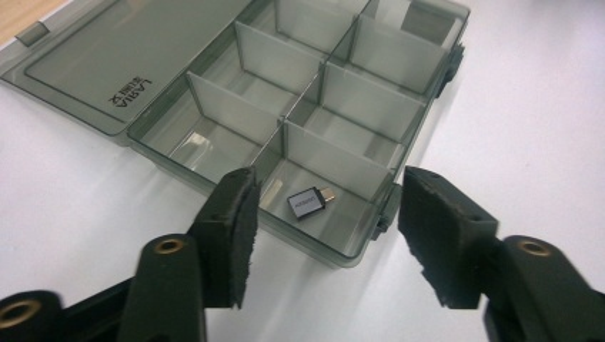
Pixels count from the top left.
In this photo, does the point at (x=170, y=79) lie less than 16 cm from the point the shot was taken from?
no
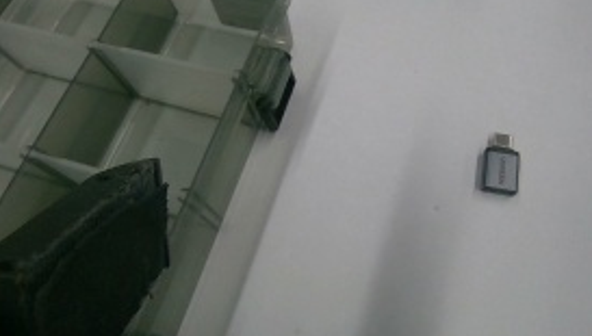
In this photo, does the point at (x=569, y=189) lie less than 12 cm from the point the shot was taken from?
no
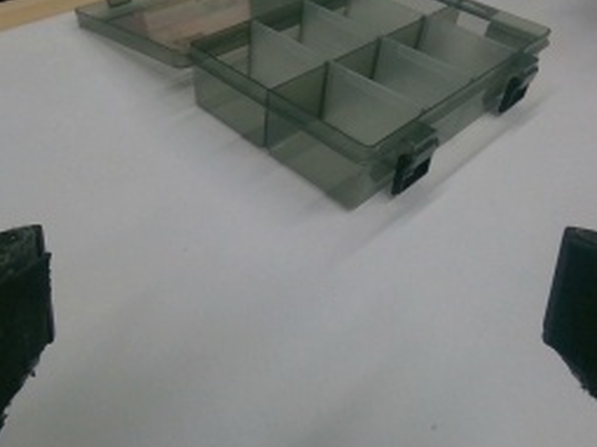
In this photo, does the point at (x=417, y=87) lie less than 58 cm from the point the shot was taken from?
yes
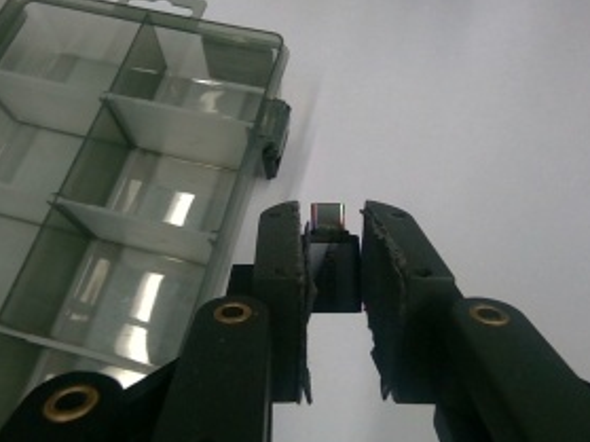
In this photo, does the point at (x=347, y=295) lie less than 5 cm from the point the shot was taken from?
no
